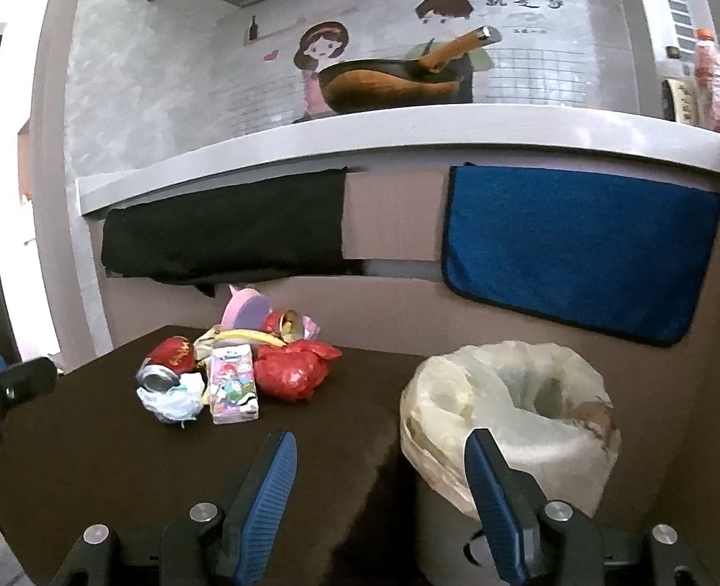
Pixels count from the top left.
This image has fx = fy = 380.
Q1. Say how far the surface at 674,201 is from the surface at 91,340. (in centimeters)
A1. 128.7 centimeters

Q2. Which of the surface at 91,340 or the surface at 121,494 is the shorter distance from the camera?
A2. the surface at 121,494

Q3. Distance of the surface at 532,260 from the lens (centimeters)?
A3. 45.3 centimeters

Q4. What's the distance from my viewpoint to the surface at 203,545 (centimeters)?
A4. 6.1 centimeters

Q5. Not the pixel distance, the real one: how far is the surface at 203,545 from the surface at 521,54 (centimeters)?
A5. 114.2 centimeters

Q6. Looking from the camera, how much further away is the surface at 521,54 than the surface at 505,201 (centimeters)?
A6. 37.8 centimeters

